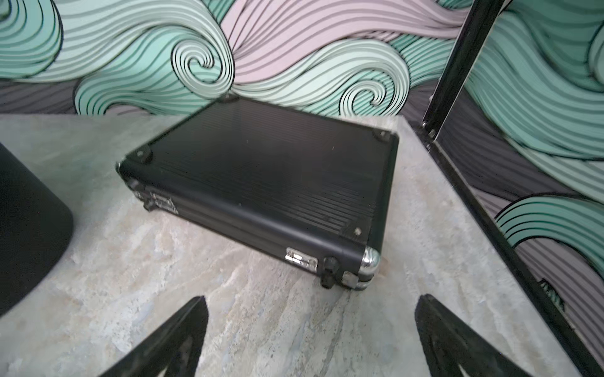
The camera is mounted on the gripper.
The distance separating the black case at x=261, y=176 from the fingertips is six inches.
